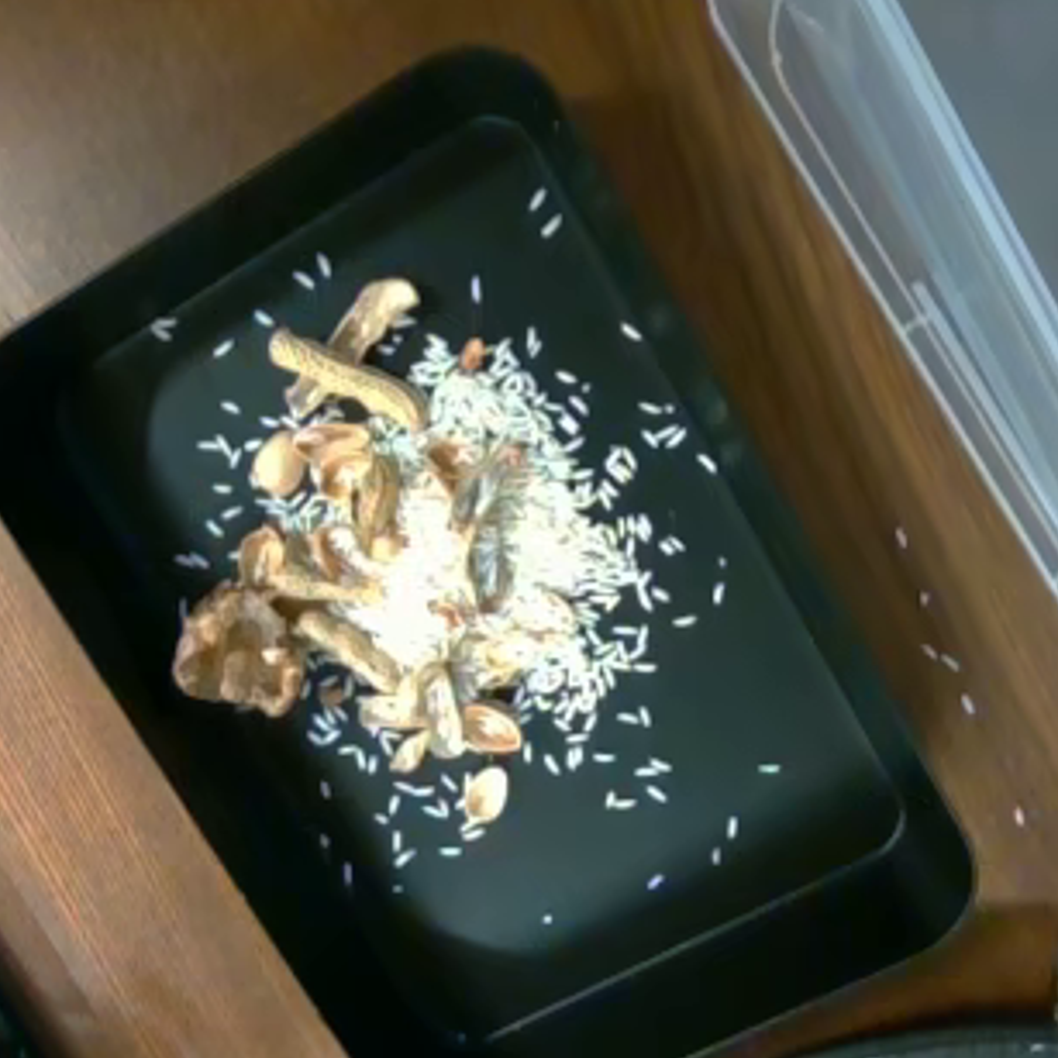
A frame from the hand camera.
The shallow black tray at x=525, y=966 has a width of 19.4 centimetres.
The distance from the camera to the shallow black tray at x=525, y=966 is 36.3 centimetres.
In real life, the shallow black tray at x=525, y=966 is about 28.3 centimetres long.
